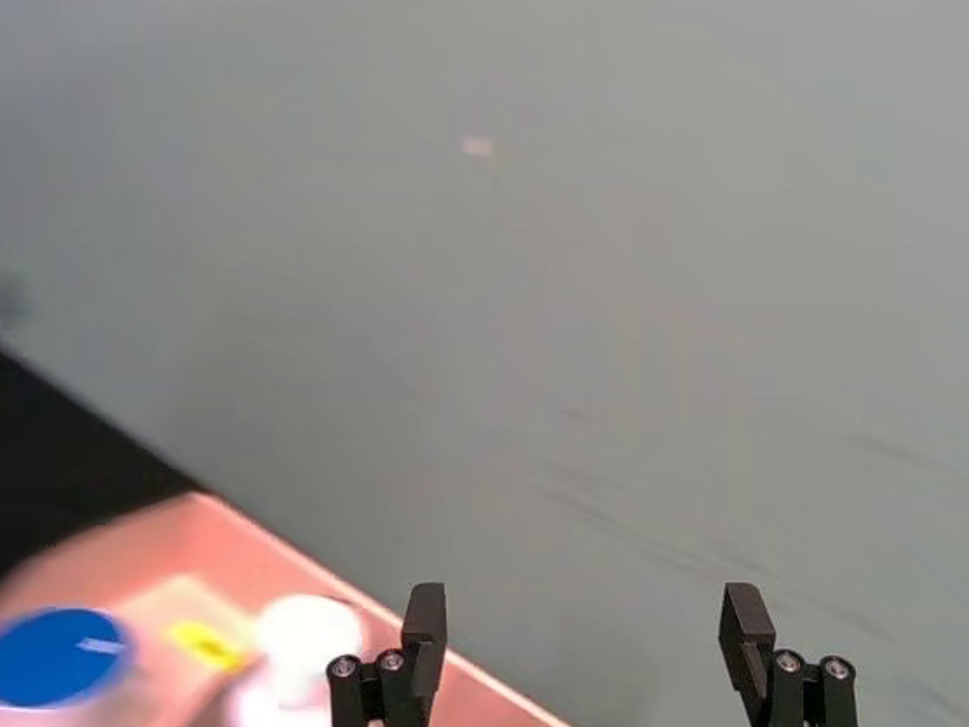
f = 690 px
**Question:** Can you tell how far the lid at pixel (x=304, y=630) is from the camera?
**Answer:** Approximately 25.2 centimetres.

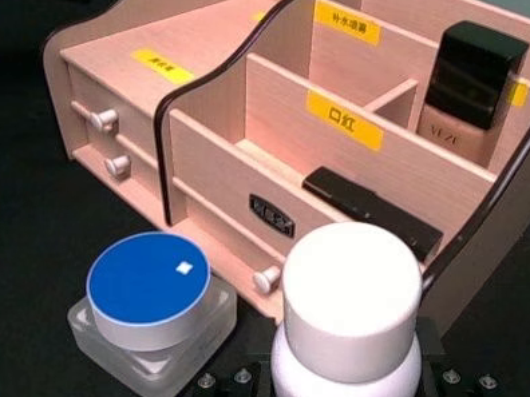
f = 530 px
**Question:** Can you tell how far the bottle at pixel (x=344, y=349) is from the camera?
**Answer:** Approximately 11.6 centimetres.

